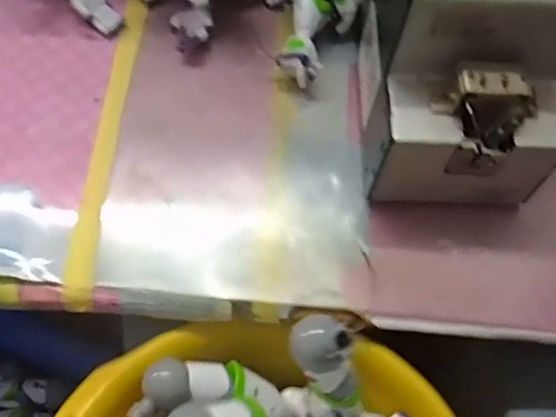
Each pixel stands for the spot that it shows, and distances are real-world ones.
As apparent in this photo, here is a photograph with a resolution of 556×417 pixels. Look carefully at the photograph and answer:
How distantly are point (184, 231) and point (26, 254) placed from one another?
0.11 metres

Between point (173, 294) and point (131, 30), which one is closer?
point (173, 294)

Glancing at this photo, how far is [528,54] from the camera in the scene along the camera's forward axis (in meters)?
0.41

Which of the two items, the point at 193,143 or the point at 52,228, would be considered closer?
the point at 52,228

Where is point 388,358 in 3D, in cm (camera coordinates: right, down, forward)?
(8.2, 11.3, 42.9)

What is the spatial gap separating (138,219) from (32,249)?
79mm

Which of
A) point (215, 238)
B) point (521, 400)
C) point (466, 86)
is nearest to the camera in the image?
point (466, 86)

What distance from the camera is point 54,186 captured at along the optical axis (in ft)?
1.50

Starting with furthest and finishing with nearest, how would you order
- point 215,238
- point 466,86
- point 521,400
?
point 521,400
point 215,238
point 466,86

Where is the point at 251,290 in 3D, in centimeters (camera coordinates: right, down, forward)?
(-2.0, 6.2, 43.2)

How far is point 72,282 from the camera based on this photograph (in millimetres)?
423

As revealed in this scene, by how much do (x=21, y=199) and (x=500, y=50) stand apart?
1.156 feet

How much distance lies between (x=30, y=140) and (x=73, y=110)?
0.140 feet

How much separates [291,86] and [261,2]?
98 mm

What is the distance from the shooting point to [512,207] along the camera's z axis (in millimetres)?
480

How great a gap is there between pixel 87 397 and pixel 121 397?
0.079 ft

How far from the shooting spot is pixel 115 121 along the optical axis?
19.28 inches

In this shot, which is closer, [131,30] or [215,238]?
[215,238]

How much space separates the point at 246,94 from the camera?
1.688 ft

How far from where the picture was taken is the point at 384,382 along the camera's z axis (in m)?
0.43

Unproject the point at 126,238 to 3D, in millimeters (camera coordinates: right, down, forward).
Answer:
(-113, 25, 441)

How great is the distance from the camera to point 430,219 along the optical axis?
1.549 feet

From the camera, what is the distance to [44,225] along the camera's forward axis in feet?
1.43
